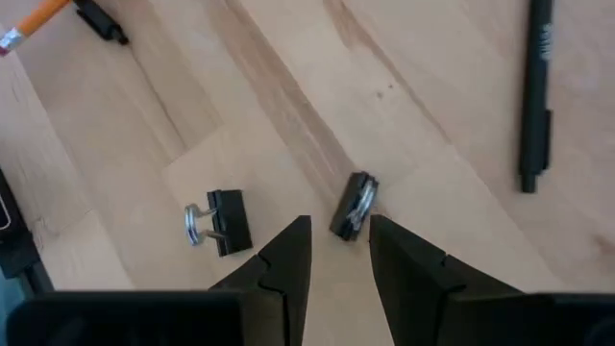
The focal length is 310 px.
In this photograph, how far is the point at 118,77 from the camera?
0.623ft

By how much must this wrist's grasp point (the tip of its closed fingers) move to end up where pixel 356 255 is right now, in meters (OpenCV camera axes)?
(0.014, 0.023, 0.049)

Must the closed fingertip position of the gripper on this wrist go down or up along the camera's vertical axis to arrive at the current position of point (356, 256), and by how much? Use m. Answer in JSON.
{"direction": "down", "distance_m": 0.023}

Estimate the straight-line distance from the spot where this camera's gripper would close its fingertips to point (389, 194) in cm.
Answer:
6.0

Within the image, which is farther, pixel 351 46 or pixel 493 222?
pixel 351 46

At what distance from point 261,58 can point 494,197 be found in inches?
5.69

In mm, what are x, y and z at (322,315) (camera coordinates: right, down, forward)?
(7, 72, 157)

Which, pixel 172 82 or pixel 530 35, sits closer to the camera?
pixel 530 35

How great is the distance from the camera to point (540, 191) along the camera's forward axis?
15.0 cm

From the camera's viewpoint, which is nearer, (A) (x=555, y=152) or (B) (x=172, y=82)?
(A) (x=555, y=152)

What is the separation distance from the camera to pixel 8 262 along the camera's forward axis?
183 millimetres

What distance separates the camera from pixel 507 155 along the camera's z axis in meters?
0.15

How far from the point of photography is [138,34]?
19.2 centimetres

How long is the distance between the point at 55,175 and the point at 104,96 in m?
0.06

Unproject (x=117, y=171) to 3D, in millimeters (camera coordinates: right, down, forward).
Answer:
(-113, -2, 183)

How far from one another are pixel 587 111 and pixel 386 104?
3.81 inches

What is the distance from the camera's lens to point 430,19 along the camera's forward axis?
0.17 m

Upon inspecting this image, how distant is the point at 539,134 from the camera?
148 mm

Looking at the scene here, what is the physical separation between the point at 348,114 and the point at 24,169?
203 millimetres

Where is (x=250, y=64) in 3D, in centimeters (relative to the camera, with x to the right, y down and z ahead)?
(-3.4, -6.3, 17.9)

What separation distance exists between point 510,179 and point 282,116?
4.78 inches

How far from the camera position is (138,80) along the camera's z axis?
0.19 meters

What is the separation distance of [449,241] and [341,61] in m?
0.11

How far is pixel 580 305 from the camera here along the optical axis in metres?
0.03

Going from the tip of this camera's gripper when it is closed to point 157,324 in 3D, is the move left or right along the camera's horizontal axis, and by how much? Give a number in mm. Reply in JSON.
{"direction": "left", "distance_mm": 28}
